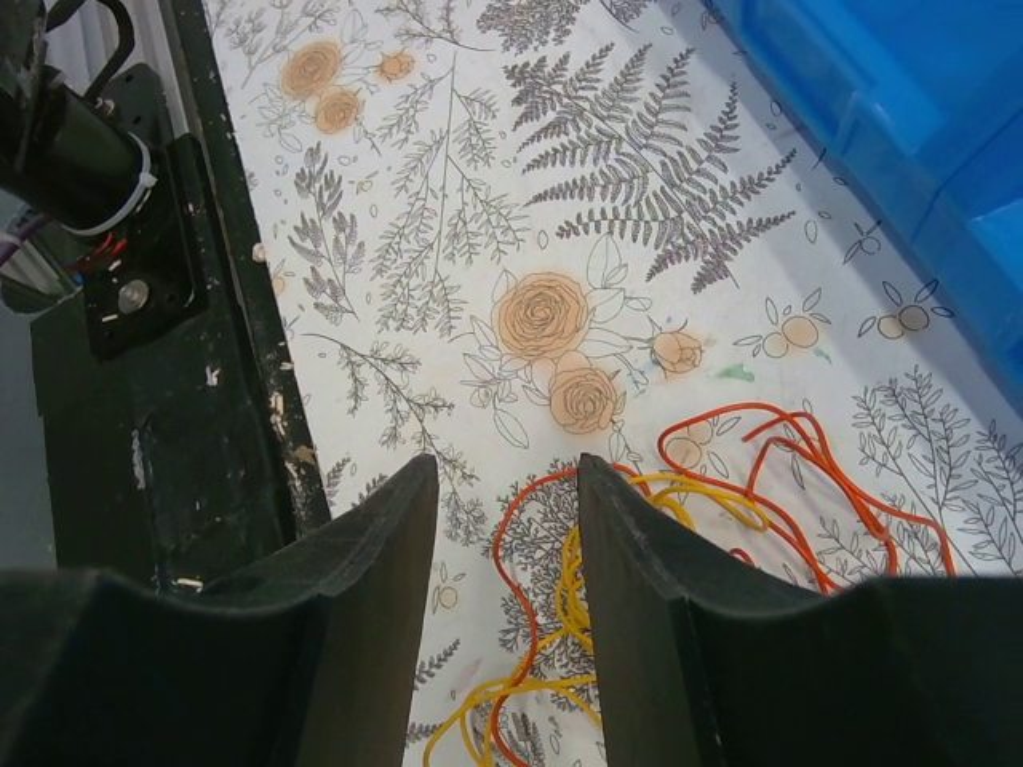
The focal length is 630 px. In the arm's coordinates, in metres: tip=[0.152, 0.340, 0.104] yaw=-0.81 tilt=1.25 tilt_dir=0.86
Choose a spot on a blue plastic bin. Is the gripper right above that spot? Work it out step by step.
Blue plastic bin: pixel (907, 87)
Going straight down, the gripper lands at: (581, 526)
Error right in the image: about 0.115 m
Error up in the image: about 0.113 m
Image right, in the arm's axes = (cos(yaw), sin(yaw)) = (cos(-0.81), sin(-0.81)) = (0.689, -0.724)
Image up, in the arm's axes = (-sin(yaw), cos(yaw)) = (0.724, 0.689)
Move = error right * image right + error up * image up = 0.115 * (0.689, -0.724) + 0.113 * (0.724, 0.689) = (0.161, -0.005) m
Goal = tip + move = (0.152, 0.340) + (0.161, -0.005) = (0.313, 0.335) m
Distance to move = sqrt(0.161^2 + (-0.005)^2) = 0.161 m
Lined up (within 0.02 m)? 0.161 >= 0.02, so no
